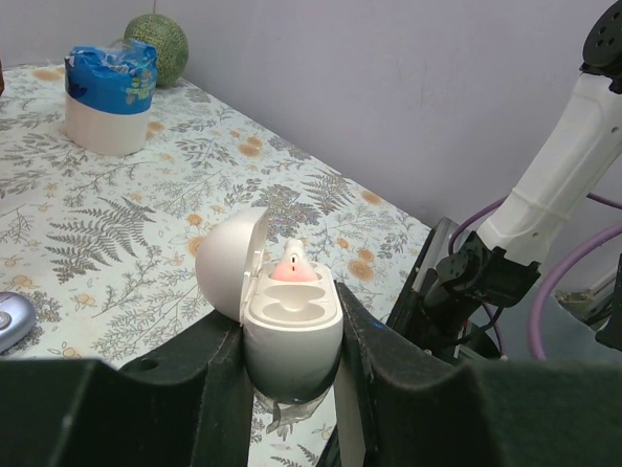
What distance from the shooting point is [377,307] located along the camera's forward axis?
21.43 inches

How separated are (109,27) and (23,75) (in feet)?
0.754

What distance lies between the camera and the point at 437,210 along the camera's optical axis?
799 mm

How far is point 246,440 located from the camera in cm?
10.4

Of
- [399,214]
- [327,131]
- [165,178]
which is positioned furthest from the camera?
[327,131]

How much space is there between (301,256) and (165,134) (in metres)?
0.616

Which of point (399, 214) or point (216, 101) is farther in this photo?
point (216, 101)

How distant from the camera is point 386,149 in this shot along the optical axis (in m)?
0.786

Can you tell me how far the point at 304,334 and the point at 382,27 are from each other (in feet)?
2.376

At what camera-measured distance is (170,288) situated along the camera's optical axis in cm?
43.9

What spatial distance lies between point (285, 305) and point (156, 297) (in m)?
0.358

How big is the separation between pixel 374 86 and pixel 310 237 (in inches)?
12.88

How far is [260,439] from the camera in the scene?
35.3 centimetres

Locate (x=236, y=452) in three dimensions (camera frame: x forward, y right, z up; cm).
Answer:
(9.0, -1.7, -4.9)

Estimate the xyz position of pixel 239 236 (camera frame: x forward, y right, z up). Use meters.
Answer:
(0.104, -0.018, -0.001)

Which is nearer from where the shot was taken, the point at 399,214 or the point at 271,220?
the point at 271,220

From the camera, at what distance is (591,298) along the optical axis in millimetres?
720

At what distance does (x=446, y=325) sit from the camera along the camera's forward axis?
53.4 cm

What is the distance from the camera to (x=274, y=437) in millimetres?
360

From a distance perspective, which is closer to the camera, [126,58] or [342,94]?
[126,58]

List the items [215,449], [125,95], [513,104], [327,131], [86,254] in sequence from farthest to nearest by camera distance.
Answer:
[327,131] > [513,104] > [125,95] > [86,254] > [215,449]

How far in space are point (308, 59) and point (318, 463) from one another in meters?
0.677

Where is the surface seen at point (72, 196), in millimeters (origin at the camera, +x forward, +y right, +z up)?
(486, -289, 45)
